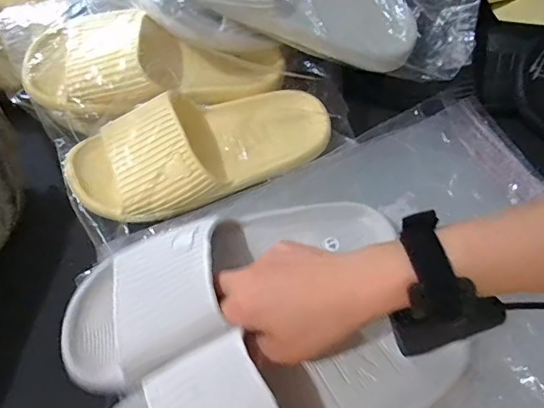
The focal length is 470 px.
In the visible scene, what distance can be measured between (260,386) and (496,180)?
29.3cm

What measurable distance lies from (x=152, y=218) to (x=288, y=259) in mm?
164

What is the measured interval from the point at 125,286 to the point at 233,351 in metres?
0.108

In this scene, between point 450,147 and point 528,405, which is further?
point 450,147

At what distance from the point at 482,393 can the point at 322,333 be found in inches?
5.44

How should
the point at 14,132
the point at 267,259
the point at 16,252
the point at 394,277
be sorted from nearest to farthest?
1. the point at 394,277
2. the point at 267,259
3. the point at 16,252
4. the point at 14,132

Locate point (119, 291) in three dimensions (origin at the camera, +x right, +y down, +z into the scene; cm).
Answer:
(-11.5, 6.6, 34.7)

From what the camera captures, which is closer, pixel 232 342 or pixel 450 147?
pixel 232 342

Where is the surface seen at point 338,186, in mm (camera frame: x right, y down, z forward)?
(61, -17, 434)

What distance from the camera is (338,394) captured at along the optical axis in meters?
0.324

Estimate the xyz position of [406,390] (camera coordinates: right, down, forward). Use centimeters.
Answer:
(9.2, 12.7, 32.2)

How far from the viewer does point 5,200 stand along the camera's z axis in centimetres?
43.1

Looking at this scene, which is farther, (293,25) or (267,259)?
(293,25)

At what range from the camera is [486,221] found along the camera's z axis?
281 mm

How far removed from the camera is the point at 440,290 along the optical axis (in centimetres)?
26.5

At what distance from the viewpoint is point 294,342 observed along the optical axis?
0.291 metres

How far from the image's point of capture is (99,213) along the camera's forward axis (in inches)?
16.60

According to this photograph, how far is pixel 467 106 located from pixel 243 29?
0.229 metres

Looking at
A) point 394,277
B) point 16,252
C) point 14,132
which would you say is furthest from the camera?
point 14,132

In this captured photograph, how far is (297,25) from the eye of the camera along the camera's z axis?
0.409 m

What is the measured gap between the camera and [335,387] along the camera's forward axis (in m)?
0.327

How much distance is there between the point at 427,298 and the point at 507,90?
32.1 centimetres

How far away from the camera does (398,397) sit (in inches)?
12.63
